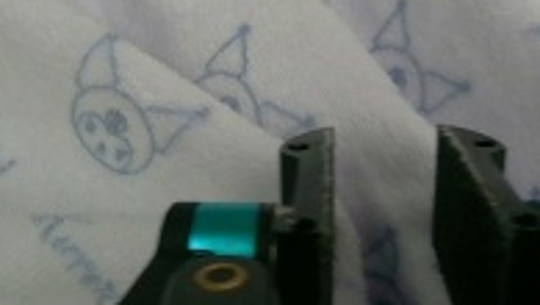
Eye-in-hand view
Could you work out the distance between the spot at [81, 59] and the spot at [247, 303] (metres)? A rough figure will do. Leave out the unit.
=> 0.08
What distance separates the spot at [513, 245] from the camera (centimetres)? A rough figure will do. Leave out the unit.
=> 7
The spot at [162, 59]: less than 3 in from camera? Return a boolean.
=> False
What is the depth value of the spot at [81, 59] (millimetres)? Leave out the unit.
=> 132
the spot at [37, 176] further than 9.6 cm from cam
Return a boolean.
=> True
